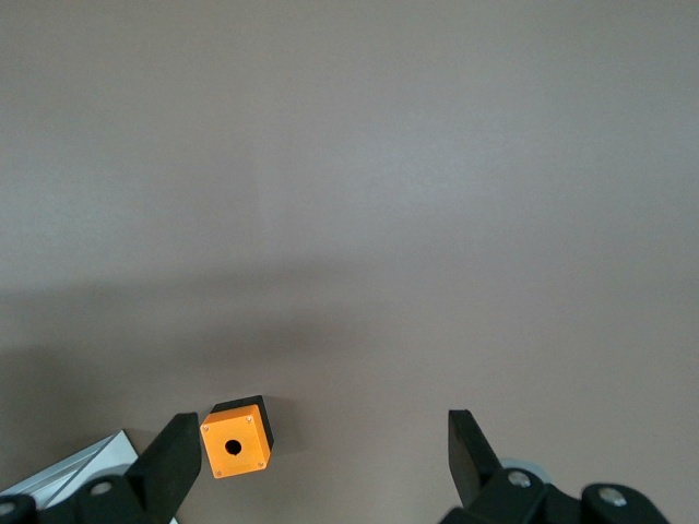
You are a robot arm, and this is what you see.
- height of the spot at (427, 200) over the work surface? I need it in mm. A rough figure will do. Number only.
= 0
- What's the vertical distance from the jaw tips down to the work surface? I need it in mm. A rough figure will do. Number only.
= 427
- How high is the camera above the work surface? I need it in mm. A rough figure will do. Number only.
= 582
